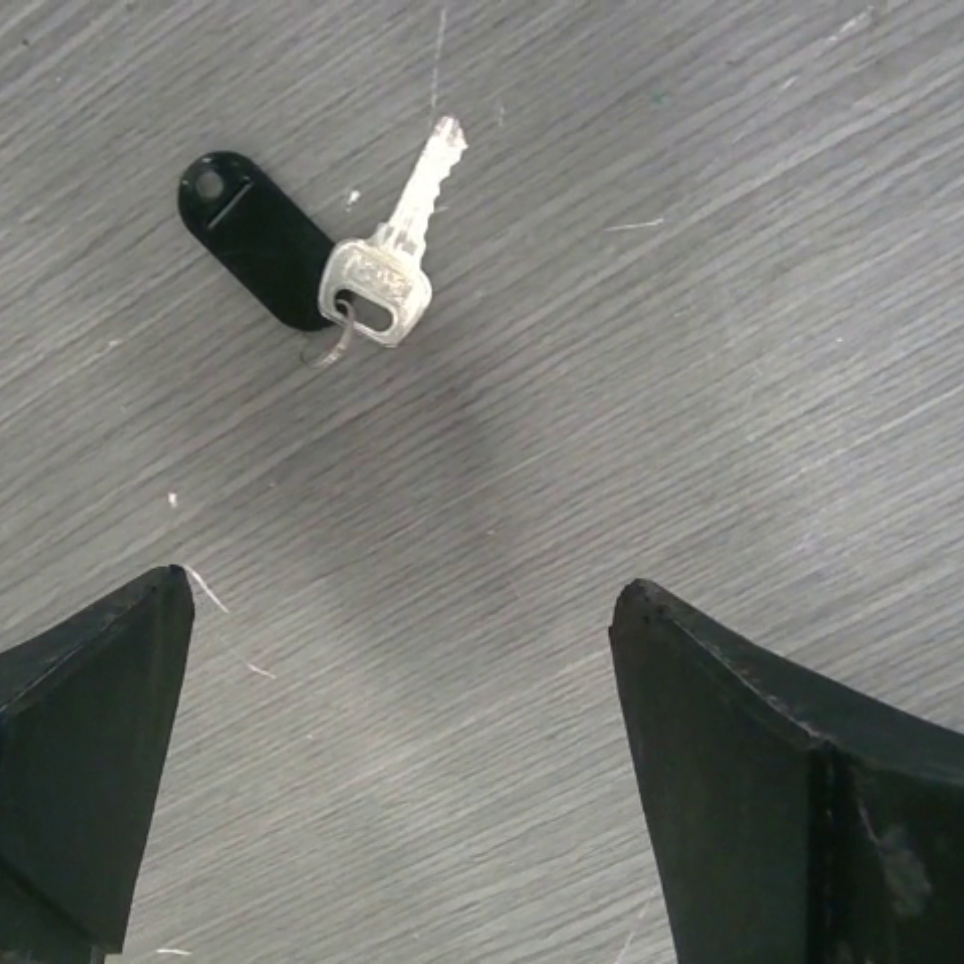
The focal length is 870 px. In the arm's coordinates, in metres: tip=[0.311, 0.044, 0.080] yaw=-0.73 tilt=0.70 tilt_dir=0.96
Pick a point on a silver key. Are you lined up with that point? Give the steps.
Silver key: at (374, 270)
Where the gripper would land if it went straight down: (431, 515)
Gap right in the picture ≈ -0.012 m
Gap up in the picture ≈ 0.059 m
Picture right, in the arm's axes = (cos(yaw), sin(yaw)) = (cos(-0.73), sin(-0.73)) = (0.745, -0.667)
Picture up, in the arm's axes = (-sin(yaw), cos(yaw)) = (0.667, 0.745)
Move = gap right × picture right + gap up × picture up = -0.012 × (0.745, -0.667) + 0.059 × (0.667, 0.745) = (0.030, 0.052) m
Target = tip + move = (0.311, 0.044) + (0.030, 0.052) = (0.341, 0.096) m
Distance to move = √(0.030² + 0.052²) = 0.060 m
Lined up (within 0.02 m)? 0.060 ≥ 0.02, so no
